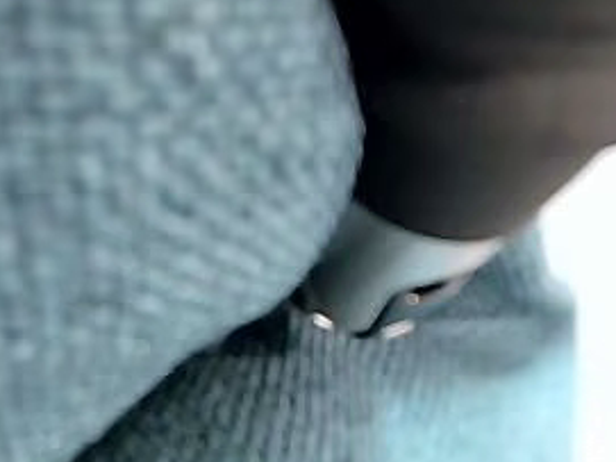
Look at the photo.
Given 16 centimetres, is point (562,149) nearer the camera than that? yes
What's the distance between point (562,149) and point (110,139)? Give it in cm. 4.8 centimetres
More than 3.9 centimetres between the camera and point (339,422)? yes
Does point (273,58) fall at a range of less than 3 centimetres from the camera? no
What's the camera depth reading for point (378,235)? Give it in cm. 8.2 centimetres
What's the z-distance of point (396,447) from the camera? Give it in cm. 8.6 centimetres
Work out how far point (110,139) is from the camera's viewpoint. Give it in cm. 5.8 centimetres
